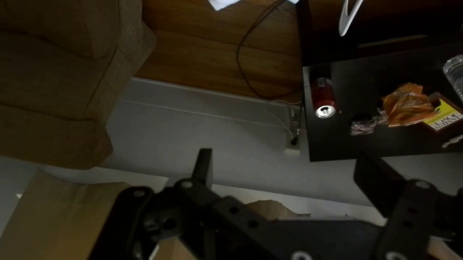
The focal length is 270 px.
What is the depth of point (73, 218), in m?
0.862
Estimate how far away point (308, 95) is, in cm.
86.0
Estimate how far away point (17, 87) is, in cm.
73.7
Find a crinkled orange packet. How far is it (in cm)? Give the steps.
Position in the image: (409, 108)
Endpoints: (398, 87), (414, 123)
Size in pixels = sqrt((414 - 398)^2 + (123 - 87)^2) = 39 px
Actual size ≈ 11.8 cm
Distance = focal length * actual size / size in pixels = 270 * 11.8 / 39 = 81.7 cm
